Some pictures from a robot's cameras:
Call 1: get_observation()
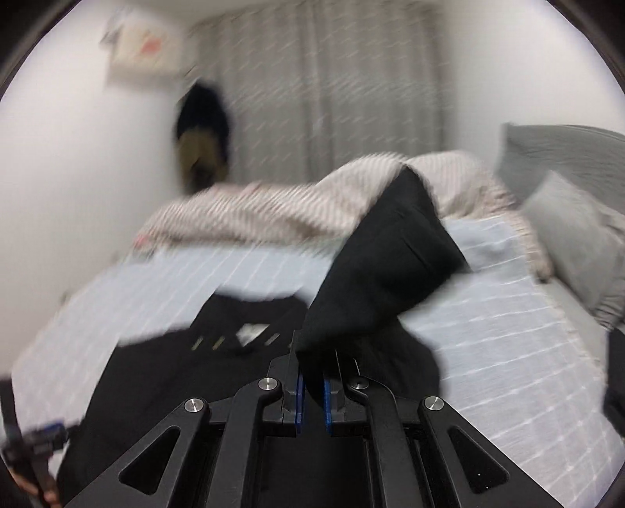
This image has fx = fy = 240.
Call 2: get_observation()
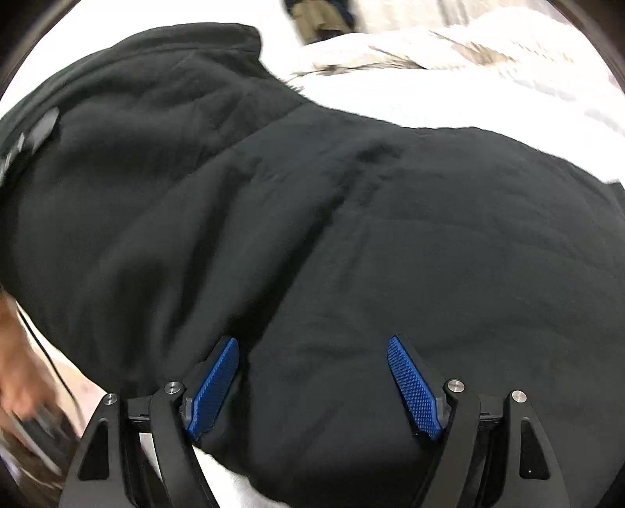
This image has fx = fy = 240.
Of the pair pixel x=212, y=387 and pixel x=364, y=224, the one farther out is pixel x=364, y=224.
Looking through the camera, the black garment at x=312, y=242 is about 6 inches away.
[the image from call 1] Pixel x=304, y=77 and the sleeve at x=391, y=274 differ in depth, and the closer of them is the sleeve at x=391, y=274.
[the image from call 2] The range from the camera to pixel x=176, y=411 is 2 inches.
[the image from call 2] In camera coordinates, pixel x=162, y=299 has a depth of 5 inches.
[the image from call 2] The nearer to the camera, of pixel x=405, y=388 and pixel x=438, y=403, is pixel x=438, y=403.
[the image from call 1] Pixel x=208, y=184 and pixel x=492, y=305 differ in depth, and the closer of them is pixel x=492, y=305.
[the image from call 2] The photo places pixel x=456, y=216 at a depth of 6 inches.
